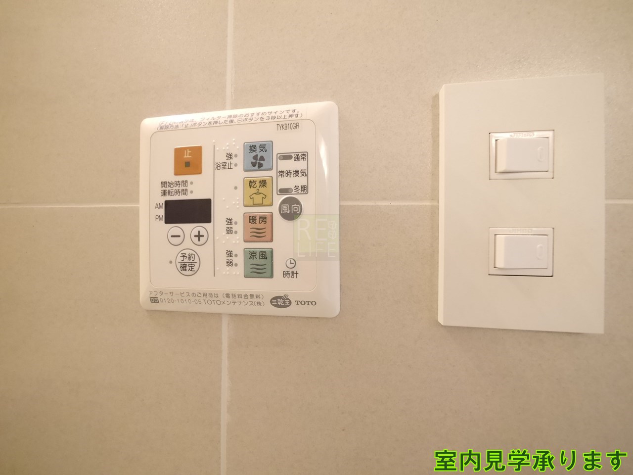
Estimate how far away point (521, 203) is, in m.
0.12
